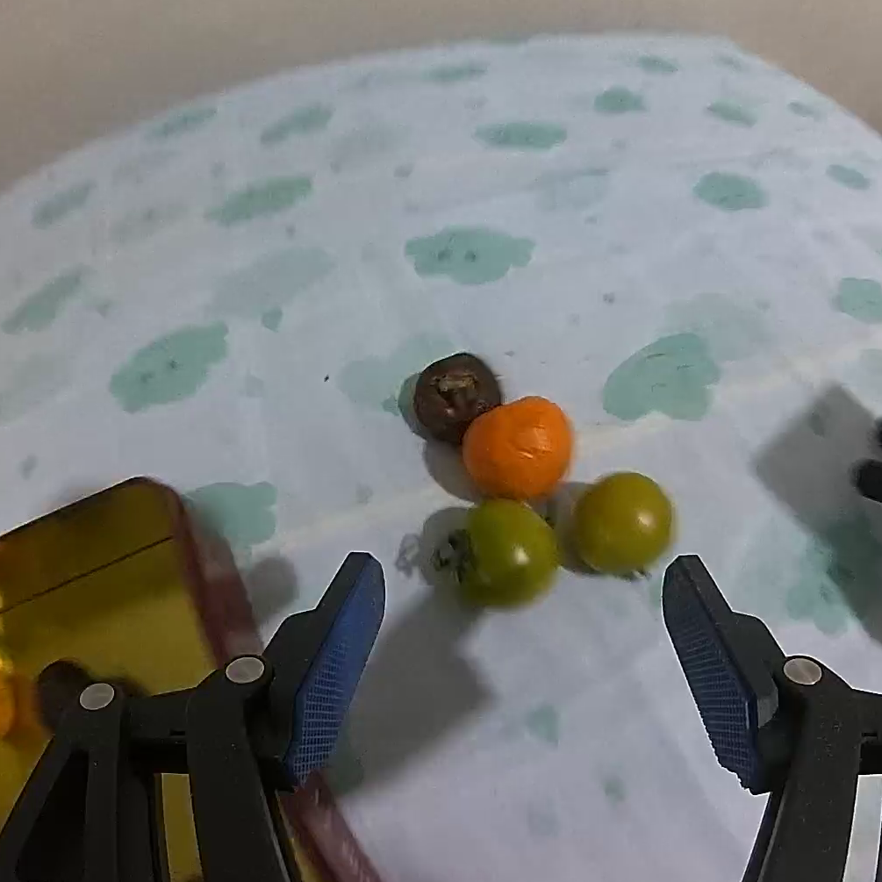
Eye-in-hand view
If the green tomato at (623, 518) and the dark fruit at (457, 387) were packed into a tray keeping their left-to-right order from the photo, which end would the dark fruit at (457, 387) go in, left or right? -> left
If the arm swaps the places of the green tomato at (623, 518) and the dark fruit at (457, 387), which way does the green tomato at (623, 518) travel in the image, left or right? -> left
